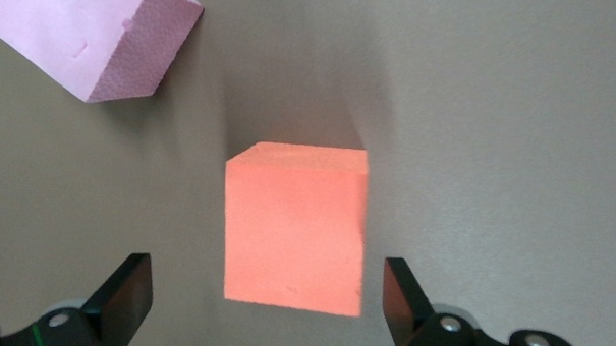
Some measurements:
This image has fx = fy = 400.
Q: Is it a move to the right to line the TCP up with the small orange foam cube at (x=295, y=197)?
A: Yes
